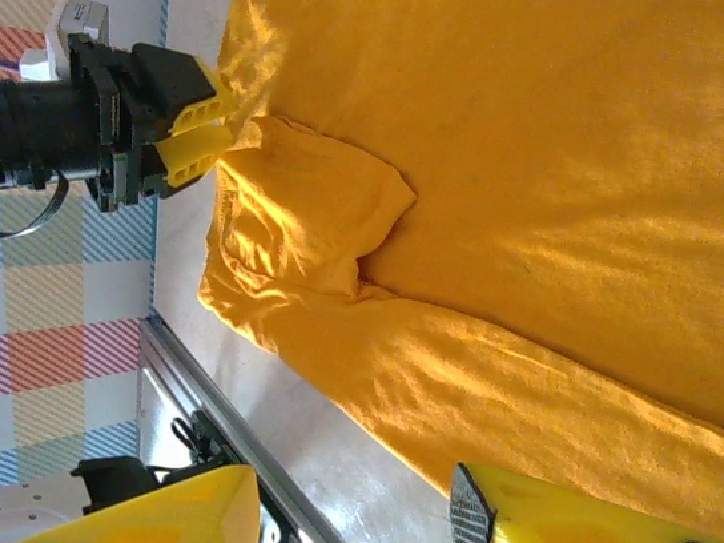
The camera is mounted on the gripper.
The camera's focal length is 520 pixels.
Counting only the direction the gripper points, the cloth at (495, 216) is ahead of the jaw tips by 17.6 cm.
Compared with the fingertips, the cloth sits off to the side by 7.0 cm to the right.
